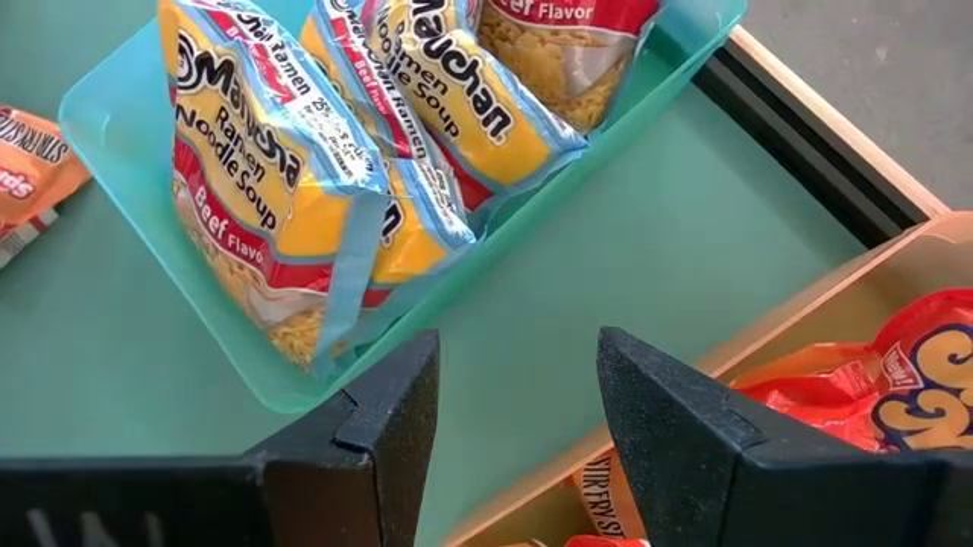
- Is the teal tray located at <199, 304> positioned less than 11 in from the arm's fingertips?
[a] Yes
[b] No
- [a]
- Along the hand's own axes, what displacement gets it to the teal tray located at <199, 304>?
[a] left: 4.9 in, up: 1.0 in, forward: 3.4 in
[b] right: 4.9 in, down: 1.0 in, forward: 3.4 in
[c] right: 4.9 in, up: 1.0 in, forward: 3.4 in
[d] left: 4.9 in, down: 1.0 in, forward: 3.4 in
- [d]
